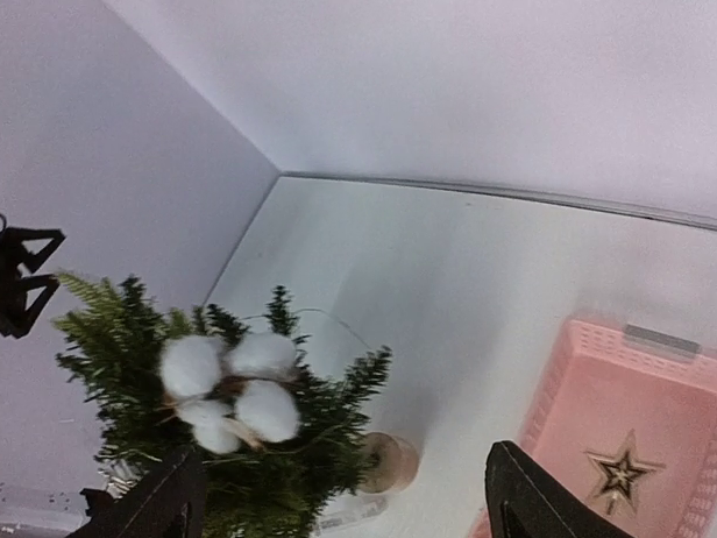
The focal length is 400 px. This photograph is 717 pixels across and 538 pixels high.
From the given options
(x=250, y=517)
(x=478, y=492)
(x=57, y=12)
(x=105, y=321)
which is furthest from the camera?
(x=57, y=12)

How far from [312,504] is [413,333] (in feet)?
1.162

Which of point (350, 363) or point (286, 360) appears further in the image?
point (350, 363)

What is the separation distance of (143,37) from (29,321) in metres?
0.565

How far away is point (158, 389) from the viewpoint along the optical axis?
216mm

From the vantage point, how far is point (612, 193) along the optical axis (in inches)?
18.18

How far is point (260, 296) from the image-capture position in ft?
2.419

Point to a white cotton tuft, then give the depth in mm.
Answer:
[268, 411], 179 mm

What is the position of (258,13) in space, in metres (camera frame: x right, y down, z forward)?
(-0.132, -0.345, 0.453)

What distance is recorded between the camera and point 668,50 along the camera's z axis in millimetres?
249

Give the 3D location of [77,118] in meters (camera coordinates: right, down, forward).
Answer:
(-0.488, -0.263, 0.544)

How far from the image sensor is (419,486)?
430 millimetres

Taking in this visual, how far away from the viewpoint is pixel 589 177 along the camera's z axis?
462 millimetres

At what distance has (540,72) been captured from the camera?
1.184 feet

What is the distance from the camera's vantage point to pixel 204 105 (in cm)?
72.9

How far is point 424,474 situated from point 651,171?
46.0 centimetres

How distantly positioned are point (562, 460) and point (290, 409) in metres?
0.339

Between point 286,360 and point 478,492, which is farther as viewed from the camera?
point 478,492
